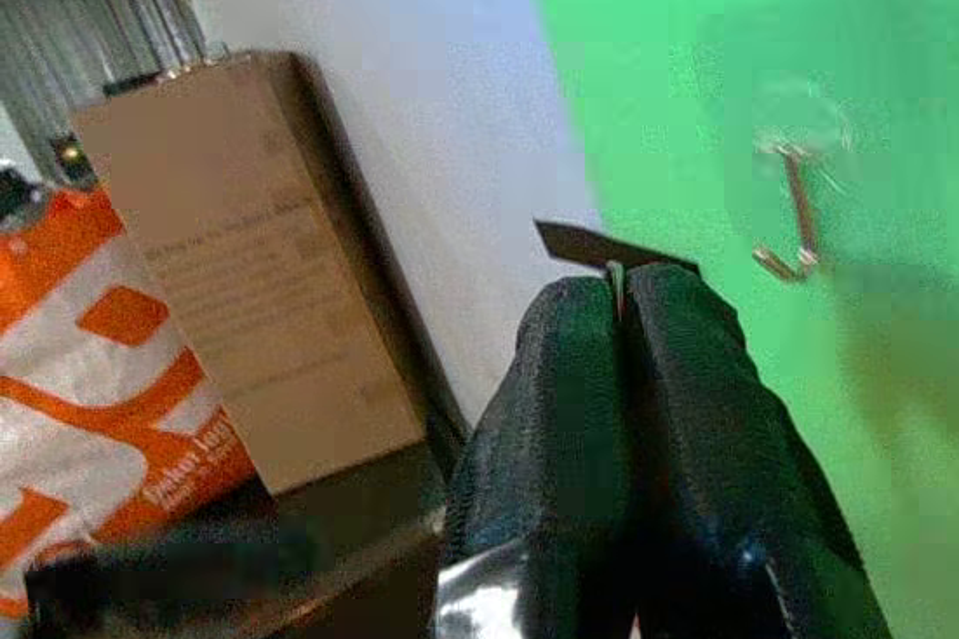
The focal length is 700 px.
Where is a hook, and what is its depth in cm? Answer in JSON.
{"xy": [791, 154], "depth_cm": 13.0}
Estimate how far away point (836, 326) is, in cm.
13.8
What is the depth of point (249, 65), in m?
0.598
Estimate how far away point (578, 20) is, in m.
0.190
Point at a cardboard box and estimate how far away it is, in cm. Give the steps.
Location: (214, 162)
Edges: (170, 306), (357, 234)
Span in pixels = √((357 − 170)² + (306 − 234)²) = 200 px
Real span ≈ 18.2 cm
Depth = focal length × real span / span in pixels = 700 × 18.2 / 200 = 63.7 cm
